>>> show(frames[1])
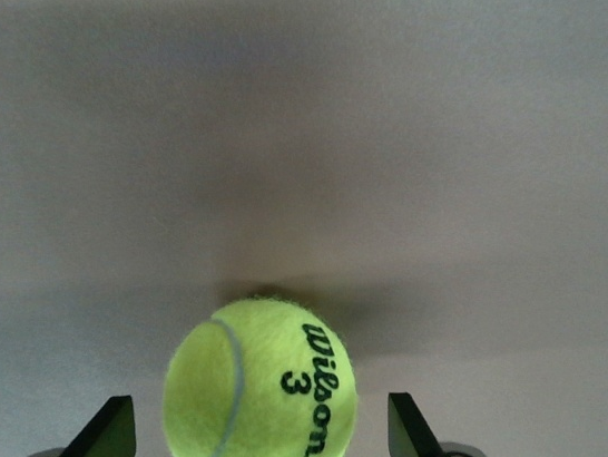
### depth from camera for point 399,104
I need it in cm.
13.3

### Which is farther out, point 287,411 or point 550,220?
point 550,220

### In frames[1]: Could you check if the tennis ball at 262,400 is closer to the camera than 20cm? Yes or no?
yes

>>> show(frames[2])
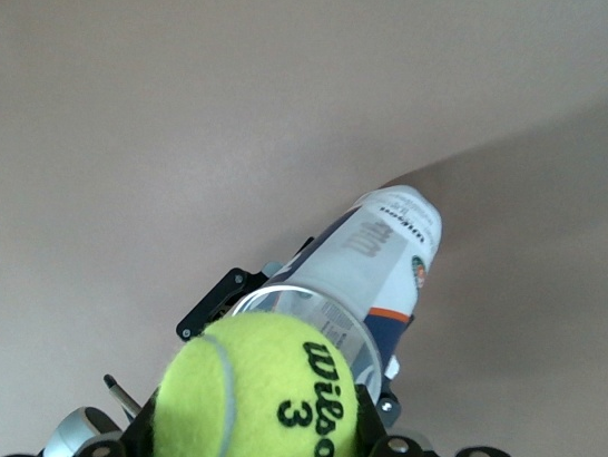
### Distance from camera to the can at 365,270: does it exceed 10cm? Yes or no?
yes

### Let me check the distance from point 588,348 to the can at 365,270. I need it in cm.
24.8

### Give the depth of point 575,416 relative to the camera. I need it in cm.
37.1

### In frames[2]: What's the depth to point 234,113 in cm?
39.8

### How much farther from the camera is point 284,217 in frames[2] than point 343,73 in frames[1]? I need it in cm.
28.9

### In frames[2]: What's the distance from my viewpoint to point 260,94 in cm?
38.1

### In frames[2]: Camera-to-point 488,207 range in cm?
34.0

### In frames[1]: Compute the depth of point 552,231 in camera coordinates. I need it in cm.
15.5

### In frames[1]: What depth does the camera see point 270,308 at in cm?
14.6

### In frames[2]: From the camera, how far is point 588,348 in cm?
34.7

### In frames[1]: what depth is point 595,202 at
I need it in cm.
14.9

